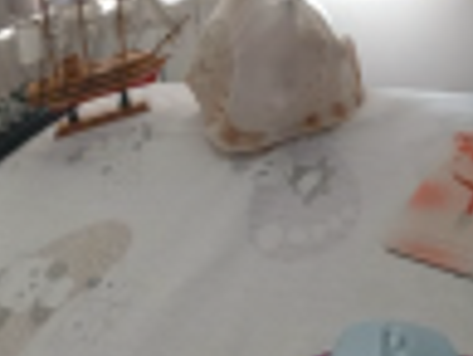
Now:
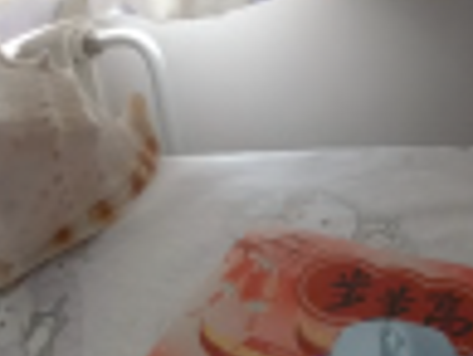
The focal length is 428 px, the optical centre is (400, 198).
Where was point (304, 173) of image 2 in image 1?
out of view
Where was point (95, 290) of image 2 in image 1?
[353, 154]
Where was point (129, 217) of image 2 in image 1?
[357, 118]
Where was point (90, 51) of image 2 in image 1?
hidden
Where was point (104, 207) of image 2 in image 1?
[339, 108]
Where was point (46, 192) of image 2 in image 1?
[311, 84]
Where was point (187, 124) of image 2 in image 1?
hidden
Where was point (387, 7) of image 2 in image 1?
out of view
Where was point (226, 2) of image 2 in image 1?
out of view
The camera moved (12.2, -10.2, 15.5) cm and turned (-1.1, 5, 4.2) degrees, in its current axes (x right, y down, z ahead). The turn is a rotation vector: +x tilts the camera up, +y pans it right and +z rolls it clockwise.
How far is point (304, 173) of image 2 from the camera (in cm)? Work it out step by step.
Same point in image 1: out of view, so can't triangulate
Depth ≈ 33.7 cm
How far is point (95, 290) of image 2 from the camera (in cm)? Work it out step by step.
Same point in image 1: (353, 154)
Lens distortion: too large to triangulate
Depth ≈ 22.1 cm
